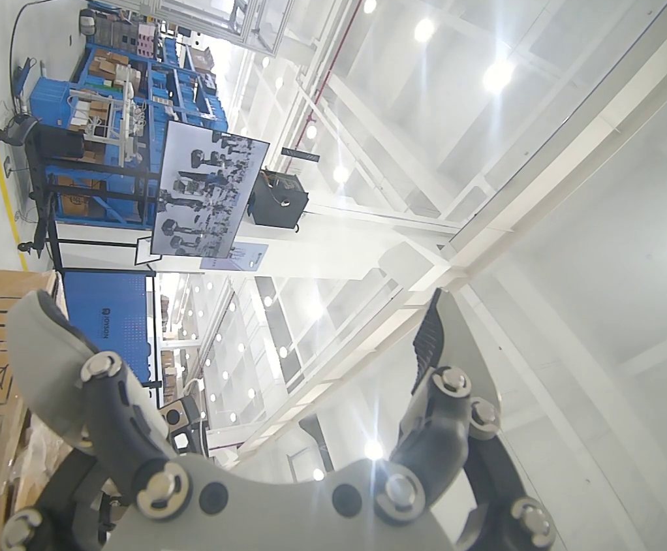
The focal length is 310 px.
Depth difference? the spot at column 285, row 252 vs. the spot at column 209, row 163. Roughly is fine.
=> The difference in camera distance, the spot at column 285, row 252 minus the spot at column 209, row 163, is 7 feet.
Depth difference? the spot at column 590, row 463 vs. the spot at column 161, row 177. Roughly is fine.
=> The difference in camera distance, the spot at column 590, row 463 minus the spot at column 161, row 177, is 14 feet.
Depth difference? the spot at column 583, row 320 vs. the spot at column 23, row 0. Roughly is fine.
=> The difference in camera distance, the spot at column 583, row 320 minus the spot at column 23, row 0, is 16 feet.
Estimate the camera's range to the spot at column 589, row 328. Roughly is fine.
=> From where the picture was taken, the spot at column 589, row 328 is about 22 feet away.
